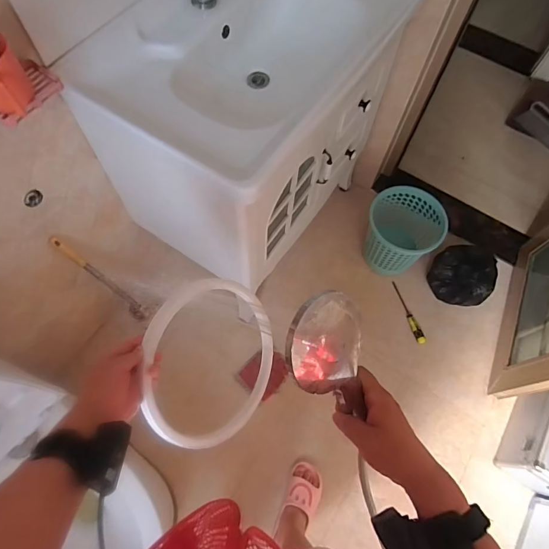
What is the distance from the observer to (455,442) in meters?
1.367

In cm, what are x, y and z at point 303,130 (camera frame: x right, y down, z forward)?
(6.0, -29.4, 79.5)

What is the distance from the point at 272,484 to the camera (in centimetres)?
128.1

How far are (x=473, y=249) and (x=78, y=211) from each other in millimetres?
1315

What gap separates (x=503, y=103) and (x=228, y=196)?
1995 millimetres

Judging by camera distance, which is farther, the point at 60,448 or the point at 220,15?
the point at 220,15

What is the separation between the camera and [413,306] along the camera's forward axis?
1518 mm

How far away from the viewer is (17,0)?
652 mm

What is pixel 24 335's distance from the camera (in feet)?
3.590

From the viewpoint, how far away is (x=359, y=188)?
1.747m

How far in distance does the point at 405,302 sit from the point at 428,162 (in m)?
0.932

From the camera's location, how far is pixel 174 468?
1247mm

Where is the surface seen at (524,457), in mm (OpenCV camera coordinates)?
(763, 559, 1178)

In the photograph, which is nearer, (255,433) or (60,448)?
(60,448)

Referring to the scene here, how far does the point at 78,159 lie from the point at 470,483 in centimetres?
155.5

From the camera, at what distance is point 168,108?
3.127ft

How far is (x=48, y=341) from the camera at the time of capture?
1.219 m

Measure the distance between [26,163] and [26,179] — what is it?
0.038m

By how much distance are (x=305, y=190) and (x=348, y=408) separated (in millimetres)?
783

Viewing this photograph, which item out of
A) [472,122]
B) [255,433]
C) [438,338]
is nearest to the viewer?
[255,433]

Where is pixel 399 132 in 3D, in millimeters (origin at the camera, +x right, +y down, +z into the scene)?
(497, -563, 1540)

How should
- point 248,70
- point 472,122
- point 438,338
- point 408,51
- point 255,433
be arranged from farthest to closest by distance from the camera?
1. point 472,122
2. point 438,338
3. point 255,433
4. point 408,51
5. point 248,70

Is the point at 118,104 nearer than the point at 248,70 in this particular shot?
Yes
